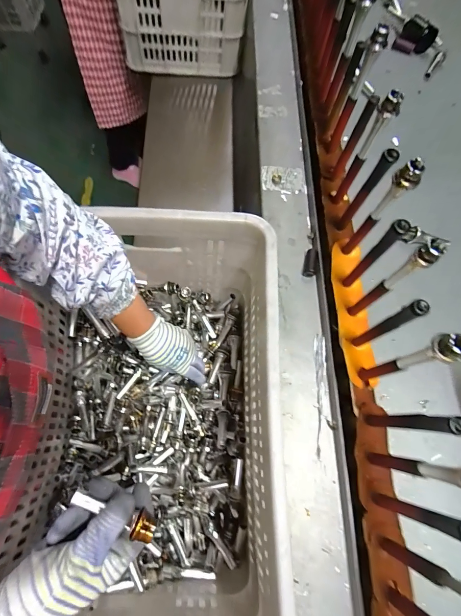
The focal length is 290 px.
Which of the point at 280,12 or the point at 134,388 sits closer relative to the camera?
the point at 134,388

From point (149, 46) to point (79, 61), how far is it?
30.4 cm

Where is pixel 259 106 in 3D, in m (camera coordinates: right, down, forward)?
(0.056, -0.415, 0.666)

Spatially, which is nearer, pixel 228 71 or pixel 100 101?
pixel 228 71

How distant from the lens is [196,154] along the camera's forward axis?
3.847 ft

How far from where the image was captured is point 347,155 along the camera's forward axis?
53.2cm

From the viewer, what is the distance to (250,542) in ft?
1.310

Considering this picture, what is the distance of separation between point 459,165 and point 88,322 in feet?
2.740

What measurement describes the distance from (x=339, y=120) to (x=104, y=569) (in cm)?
72.5

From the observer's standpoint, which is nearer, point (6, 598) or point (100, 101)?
point (6, 598)

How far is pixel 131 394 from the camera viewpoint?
468mm

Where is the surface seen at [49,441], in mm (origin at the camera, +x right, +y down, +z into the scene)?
(-267, 200, 387)

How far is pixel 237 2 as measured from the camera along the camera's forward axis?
875 mm

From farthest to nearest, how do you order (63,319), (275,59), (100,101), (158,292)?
(100,101) > (275,59) > (158,292) > (63,319)

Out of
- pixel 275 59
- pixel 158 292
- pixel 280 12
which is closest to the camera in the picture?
pixel 158 292

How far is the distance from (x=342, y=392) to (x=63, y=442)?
0.469 meters

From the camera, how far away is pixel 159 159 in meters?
1.275

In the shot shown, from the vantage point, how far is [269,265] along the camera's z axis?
38.3 centimetres

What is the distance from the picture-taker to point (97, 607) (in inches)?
13.37

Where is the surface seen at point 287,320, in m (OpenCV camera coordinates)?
(0.090, 0.026, 0.469)

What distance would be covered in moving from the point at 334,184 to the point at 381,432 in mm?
429

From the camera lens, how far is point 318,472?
0.388m

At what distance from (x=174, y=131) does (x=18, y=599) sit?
1.296 m
